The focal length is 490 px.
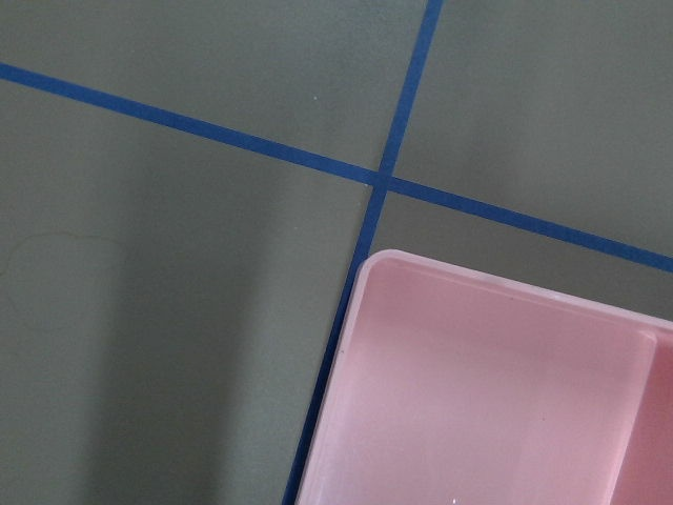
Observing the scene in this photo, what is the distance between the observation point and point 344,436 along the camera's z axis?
0.341 meters

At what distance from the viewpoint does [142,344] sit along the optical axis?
334 mm

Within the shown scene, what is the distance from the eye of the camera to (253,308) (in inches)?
13.25

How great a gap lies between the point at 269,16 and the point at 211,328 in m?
0.216

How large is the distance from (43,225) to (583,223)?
37.3 centimetres

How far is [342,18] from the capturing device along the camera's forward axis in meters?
0.329

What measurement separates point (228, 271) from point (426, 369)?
6.06 inches

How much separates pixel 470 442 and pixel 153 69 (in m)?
0.338

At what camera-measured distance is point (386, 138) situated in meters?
0.335

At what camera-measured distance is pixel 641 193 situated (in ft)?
1.134

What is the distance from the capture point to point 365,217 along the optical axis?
13.26 inches

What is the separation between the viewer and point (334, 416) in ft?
1.116

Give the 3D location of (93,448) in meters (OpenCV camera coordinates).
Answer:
(-0.170, 0.137, 0.336)

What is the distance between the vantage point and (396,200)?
33.7 cm

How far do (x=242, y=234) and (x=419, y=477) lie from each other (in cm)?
21.2

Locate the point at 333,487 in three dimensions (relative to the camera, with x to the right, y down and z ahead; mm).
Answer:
(-3, 167, 343)

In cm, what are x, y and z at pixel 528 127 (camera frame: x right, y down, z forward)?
(13.3, -8.6, 33.9)

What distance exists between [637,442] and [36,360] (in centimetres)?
42.5
